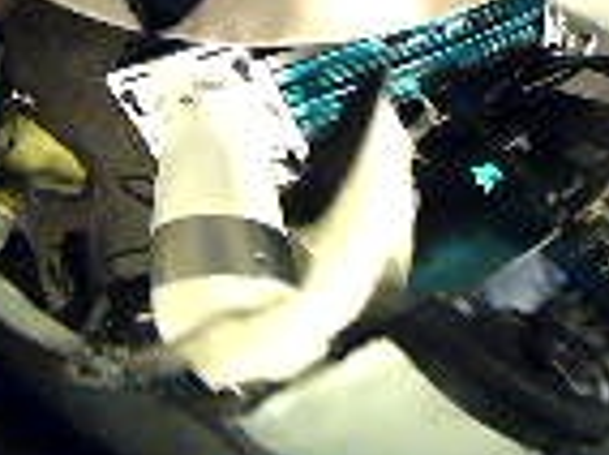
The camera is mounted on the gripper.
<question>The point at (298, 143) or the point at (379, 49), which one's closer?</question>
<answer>The point at (379, 49)</answer>
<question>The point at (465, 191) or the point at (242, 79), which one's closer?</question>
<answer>The point at (242, 79)</answer>
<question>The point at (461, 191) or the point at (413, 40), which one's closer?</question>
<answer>The point at (413, 40)</answer>
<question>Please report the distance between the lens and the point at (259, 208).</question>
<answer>~24.7 cm</answer>
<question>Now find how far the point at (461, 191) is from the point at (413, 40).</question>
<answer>~16.7 cm</answer>
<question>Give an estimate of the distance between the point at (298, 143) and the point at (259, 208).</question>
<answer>~12.7 cm</answer>
